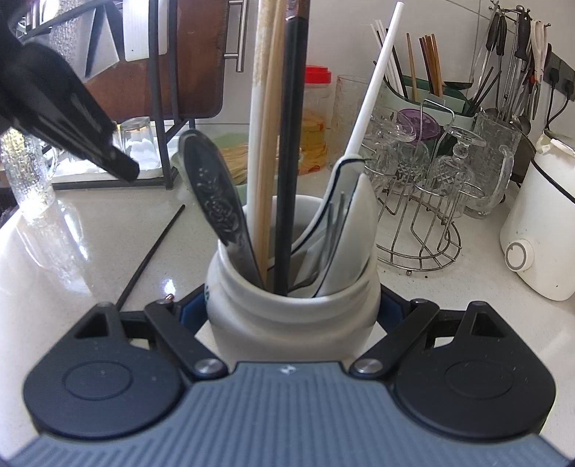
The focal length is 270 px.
Is the surface at [156, 29] set back farther from the camera than the surface at [230, 67]? (Y/N)
=> N
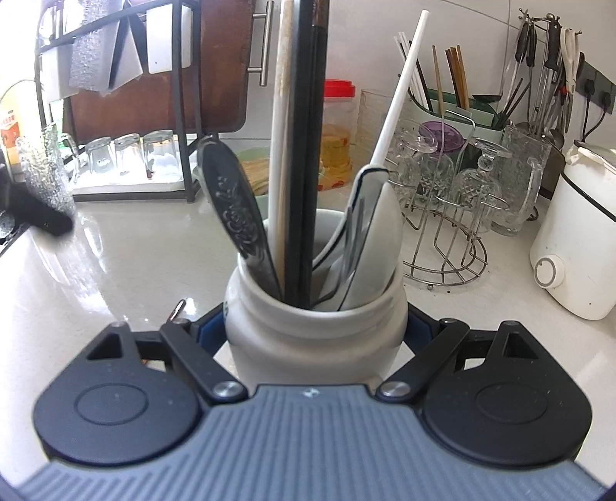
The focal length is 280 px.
Is the surface at [294, 87] set back farther from the camera than the surface at [456, 68]? (Y/N)
=> N
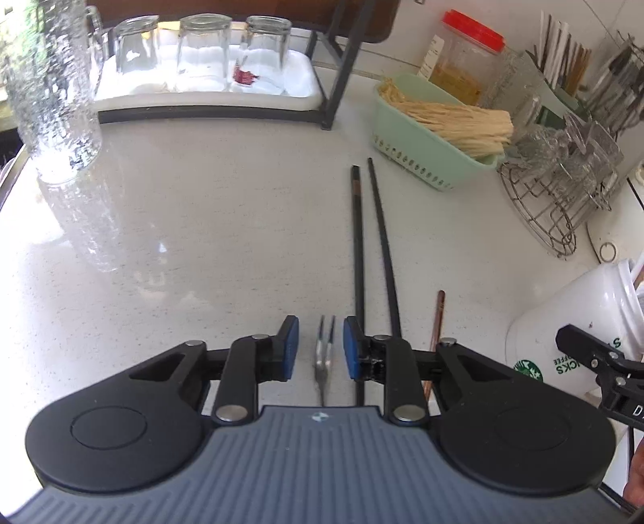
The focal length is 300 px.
Is the surface at [132, 193] set back farther from the camera than the surface at [320, 138]? (Y/N)
=> N
